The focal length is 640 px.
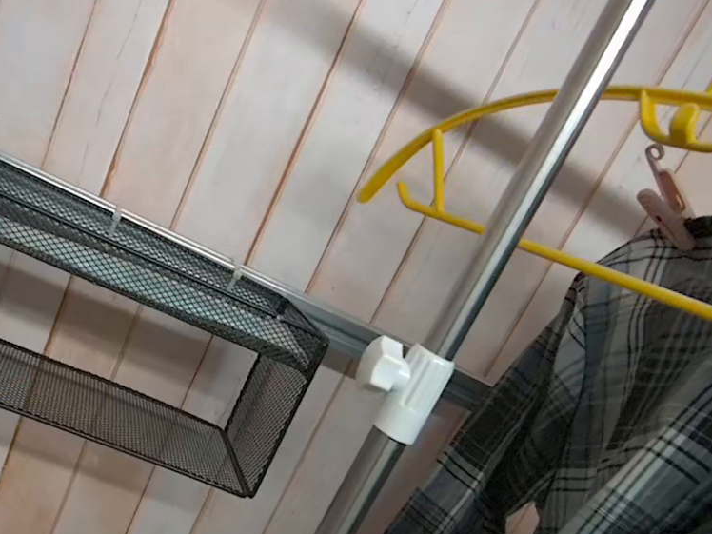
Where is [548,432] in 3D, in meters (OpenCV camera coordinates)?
(0.149, 0.129, 0.554)

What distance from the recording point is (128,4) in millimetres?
496

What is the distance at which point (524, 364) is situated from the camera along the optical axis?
1.871ft

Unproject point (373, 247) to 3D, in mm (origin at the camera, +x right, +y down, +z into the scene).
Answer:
(10, -13, 619)

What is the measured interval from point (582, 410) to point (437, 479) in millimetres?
118

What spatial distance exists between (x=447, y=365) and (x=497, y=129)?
0.315m

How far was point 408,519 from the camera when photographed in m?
0.538

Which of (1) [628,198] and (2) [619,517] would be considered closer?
(2) [619,517]

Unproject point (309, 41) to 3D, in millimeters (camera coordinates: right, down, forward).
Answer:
(-44, -165, 559)

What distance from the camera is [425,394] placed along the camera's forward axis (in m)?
0.375

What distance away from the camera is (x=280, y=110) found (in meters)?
0.562

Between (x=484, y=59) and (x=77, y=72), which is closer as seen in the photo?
(x=77, y=72)

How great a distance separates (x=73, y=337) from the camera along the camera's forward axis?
1.751 ft

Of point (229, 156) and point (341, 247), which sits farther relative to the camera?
point (341, 247)

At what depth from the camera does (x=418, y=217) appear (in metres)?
0.629

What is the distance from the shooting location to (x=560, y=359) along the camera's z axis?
21.89 inches

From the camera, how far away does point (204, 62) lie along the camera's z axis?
53.1cm

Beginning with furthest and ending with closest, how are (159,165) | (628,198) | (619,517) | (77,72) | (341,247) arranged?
(628,198) → (341,247) → (159,165) → (77,72) → (619,517)

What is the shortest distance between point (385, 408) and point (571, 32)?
39.3cm

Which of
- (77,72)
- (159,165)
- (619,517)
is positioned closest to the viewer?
(619,517)

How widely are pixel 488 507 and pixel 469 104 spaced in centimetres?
32.4

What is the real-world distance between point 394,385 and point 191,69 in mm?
301

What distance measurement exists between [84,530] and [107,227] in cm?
30.2
